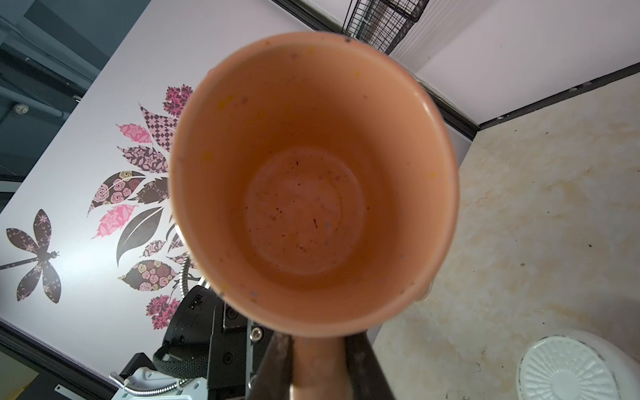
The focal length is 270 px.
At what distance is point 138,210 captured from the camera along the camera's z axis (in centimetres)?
68.3

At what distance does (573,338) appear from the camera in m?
0.233

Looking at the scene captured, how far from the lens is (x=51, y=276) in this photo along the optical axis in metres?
0.658

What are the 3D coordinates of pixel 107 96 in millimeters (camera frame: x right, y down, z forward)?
(-552, -255, 670)

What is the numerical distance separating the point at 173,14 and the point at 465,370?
979mm

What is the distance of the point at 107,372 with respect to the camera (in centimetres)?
67.0

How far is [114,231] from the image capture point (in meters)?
0.675

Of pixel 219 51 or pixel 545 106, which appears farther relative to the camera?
pixel 219 51

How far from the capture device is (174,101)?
0.692 metres

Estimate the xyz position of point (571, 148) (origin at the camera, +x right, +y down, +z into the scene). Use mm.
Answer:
(412, -80, 430)

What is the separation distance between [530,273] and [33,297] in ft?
3.403

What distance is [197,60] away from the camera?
69.6cm

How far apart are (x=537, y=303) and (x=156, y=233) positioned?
2.570ft

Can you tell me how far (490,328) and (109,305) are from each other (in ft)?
2.701

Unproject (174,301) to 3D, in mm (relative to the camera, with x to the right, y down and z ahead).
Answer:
(-370, 239, 691)

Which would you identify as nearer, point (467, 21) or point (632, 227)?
point (632, 227)

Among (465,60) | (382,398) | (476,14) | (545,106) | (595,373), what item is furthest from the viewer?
(465,60)

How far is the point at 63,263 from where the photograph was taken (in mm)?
661

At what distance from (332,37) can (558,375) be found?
0.314 m

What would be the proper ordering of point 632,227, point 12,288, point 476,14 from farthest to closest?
point 12,288, point 476,14, point 632,227

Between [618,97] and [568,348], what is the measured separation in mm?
397

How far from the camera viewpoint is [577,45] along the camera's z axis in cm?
44.3

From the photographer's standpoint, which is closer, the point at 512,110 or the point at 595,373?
the point at 595,373
